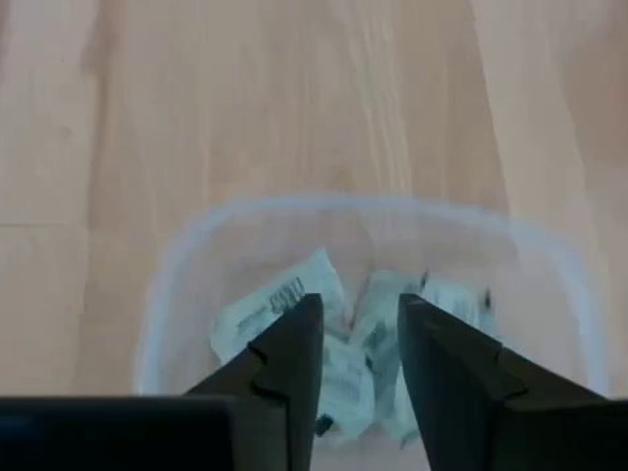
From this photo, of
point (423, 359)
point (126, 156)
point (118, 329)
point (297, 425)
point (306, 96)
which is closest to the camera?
point (297, 425)

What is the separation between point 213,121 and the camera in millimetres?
193

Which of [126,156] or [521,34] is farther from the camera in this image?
[521,34]

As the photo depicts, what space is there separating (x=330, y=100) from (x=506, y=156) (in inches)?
3.62

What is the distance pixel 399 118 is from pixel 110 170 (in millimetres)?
134

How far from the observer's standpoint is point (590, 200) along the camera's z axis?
209 mm

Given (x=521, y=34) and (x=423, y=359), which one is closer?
(x=423, y=359)

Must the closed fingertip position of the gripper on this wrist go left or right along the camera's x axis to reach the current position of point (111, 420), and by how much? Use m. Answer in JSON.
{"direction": "left", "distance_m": 0.028}

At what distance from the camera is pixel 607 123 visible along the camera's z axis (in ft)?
0.739

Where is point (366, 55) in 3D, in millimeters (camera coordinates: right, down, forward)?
(27, -92, 216)

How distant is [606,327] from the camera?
19.0cm

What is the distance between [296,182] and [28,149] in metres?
0.113

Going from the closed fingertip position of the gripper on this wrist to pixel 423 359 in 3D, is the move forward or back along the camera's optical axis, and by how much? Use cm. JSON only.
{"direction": "back", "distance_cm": 2.3}

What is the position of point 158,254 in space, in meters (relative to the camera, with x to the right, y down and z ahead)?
(-0.063, 0.008, 0.172)

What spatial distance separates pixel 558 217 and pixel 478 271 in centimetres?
5.3

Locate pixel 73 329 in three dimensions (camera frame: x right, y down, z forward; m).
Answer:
(-0.091, 0.035, 0.159)

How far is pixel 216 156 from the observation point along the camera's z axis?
0.617ft

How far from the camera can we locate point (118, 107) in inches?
7.41

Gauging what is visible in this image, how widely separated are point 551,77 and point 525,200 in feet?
0.258

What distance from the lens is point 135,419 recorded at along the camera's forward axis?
35 mm

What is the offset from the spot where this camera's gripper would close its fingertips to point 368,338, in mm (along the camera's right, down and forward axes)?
(10, 22, 59)

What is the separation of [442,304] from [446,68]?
12.8cm

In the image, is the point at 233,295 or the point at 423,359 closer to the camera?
the point at 423,359

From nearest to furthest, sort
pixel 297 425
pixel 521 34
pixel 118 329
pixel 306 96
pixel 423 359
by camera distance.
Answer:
pixel 297 425, pixel 423 359, pixel 118 329, pixel 306 96, pixel 521 34

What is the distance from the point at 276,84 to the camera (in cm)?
20.3

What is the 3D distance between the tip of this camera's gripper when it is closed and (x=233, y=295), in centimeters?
7.6

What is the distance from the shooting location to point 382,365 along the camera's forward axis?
16.5 cm
